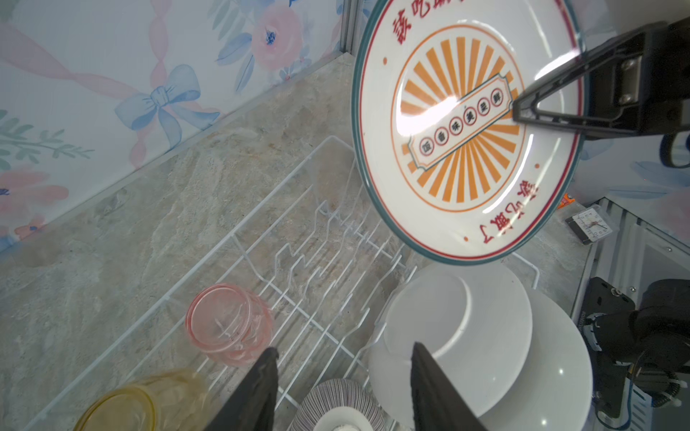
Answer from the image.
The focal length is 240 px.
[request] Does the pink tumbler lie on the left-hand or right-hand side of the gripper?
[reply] Left
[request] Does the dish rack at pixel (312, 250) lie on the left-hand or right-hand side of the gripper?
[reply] Left
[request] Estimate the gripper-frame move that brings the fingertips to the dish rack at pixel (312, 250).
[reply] 41 mm to the left, 134 mm down and 279 mm forward
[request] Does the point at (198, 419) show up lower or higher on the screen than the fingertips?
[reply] Lower
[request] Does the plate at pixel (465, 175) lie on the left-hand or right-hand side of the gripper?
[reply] Right
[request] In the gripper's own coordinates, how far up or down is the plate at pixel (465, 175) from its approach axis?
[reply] 31 mm up
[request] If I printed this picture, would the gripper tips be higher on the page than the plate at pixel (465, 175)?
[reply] No
